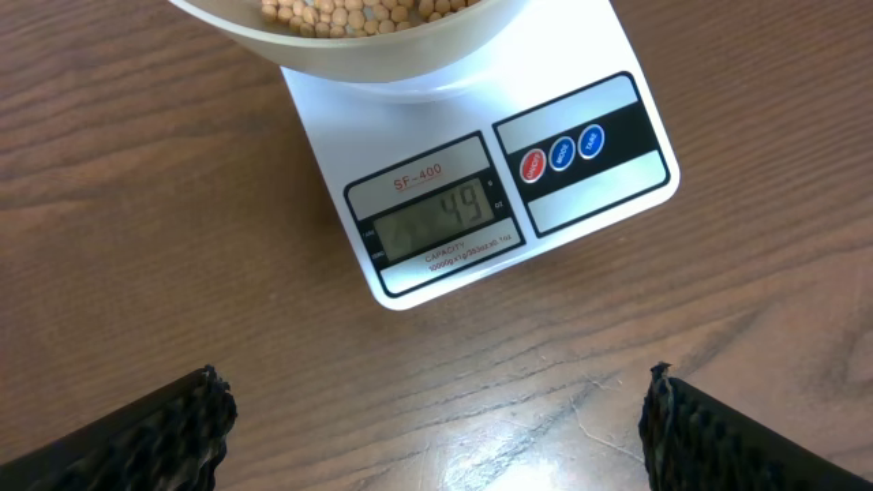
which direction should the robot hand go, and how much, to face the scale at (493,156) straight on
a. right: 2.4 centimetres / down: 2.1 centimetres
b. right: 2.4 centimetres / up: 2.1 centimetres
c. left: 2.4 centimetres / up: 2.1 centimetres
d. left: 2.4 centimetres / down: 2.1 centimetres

b

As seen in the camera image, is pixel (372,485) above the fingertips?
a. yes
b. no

b

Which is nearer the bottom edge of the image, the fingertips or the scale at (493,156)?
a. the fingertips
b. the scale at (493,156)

a

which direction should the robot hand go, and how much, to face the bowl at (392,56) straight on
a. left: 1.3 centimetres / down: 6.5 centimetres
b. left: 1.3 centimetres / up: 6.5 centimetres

b

